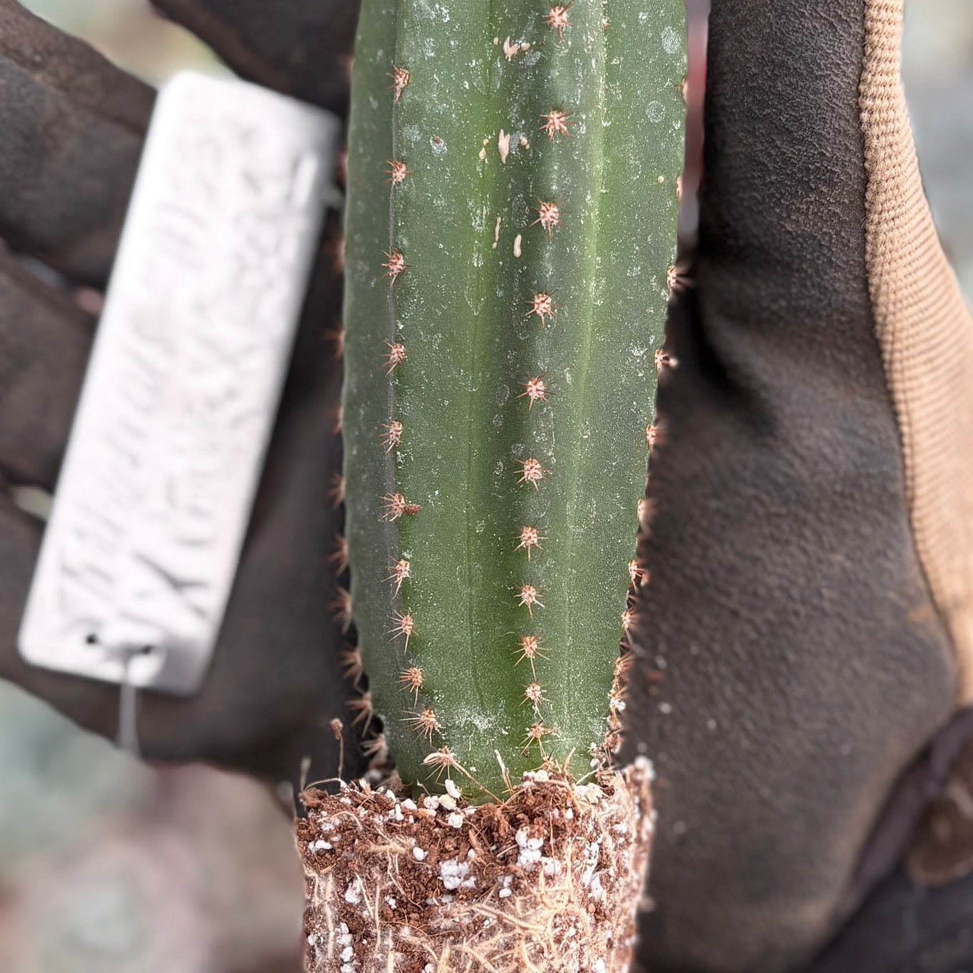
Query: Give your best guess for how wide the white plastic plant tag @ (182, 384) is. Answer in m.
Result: 0.027 m.
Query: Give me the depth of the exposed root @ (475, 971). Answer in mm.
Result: 208 mm.
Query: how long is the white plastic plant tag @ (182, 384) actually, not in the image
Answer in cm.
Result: 8.7 cm.
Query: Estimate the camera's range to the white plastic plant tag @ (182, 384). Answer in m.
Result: 0.251 m.
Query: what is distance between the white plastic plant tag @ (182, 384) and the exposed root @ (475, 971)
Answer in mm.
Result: 92 mm.
